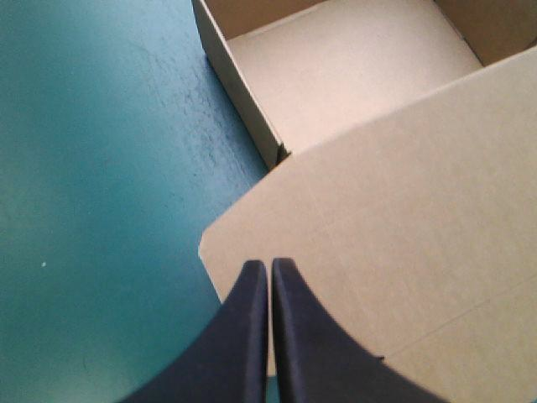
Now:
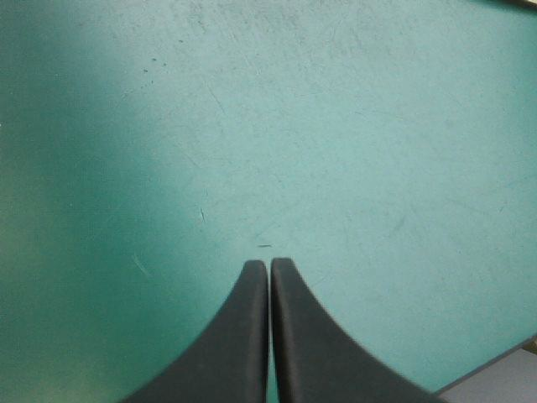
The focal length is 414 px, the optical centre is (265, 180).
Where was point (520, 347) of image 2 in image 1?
out of view
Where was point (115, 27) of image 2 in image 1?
[137, 162]
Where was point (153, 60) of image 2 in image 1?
[172, 195]
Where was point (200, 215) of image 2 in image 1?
hidden
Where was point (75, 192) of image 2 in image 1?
[113, 327]
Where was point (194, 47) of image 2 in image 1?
[206, 181]
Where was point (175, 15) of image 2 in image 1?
[189, 148]
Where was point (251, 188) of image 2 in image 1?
hidden
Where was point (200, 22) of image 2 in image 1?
[210, 155]
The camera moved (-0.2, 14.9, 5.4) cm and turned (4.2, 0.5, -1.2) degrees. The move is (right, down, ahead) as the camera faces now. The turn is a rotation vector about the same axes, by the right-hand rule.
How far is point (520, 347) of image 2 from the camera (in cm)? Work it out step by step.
Same point in image 1: out of view, so can't triangulate
Estimated depth: about 28.1 cm
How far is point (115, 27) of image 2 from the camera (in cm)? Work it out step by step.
Same point in image 1: (137, 162)
Lens distortion: small
Corrected for the turn = (137, 162) rotated by (-4.2, -0.5, 1.2) degrees = (133, 190)
Parallax in y = 190 - 27 = 163 px
Pixels from centre = 190 - 180 = 10 px
Depth = (focal length * move down - pixels from centre * move ahead) / parallax = (414 * 14.9 - 10 * 5.4) / 163 = (6168.6 - 54) / 163 = 6114.6 / 163 = 37.5 cm
